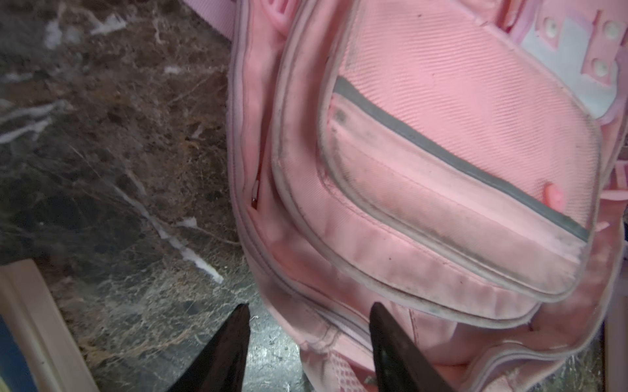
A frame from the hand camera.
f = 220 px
camera-to-pixel (x=513, y=75) distance = 14.9 cm
camera-to-pixel (x=383, y=185) distance = 11.4 cm
camera-to-pixel (x=56, y=336) distance = 11.9 cm
